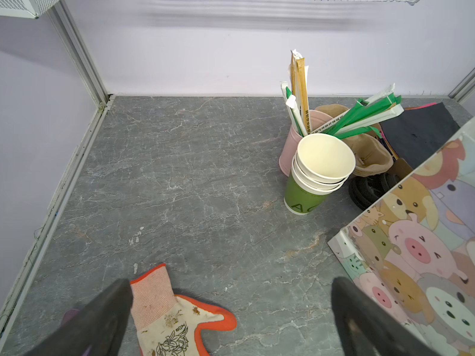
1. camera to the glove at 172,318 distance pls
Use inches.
Close to 11.6 inches.
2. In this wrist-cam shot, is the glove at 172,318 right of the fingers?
no
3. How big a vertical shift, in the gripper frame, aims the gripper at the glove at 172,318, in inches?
You need 8.6 inches down.
